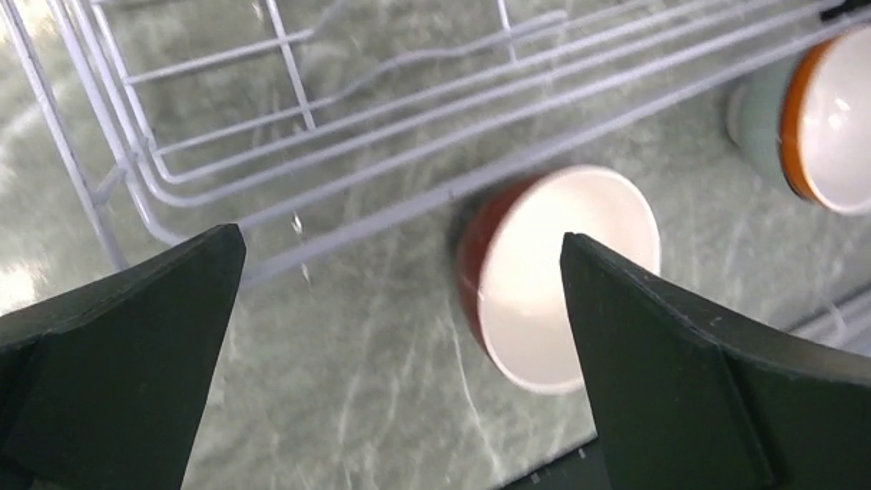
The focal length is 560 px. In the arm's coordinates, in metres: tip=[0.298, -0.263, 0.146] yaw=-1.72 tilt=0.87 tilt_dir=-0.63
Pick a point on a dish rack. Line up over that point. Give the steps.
Dish rack: pixel (291, 118)
Where the gripper would land: (275, 177)
Error right in the picture ~ 0.008 m
Error up in the picture ~ 0.027 m
Picture right, in the arm's axes = (cos(yaw), sin(yaw)) = (cos(-1.72), sin(-1.72)) = (-0.149, -0.989)
Picture up, in the arm's axes = (-sin(yaw), cos(yaw)) = (0.989, -0.149)
Move = error right * picture right + error up * picture up = 0.008 * (-0.149, -0.989) + 0.027 * (0.989, -0.149) = (0.026, -0.012) m
Target = tip + move = (0.298, -0.263) + (0.026, -0.012) = (0.324, -0.275) m
Distance to move = sqrt(0.026**2 + (-0.012)**2) = 0.029 m
Lined up before moving (within 0.02 m)? 0.029 >= 0.02, so no
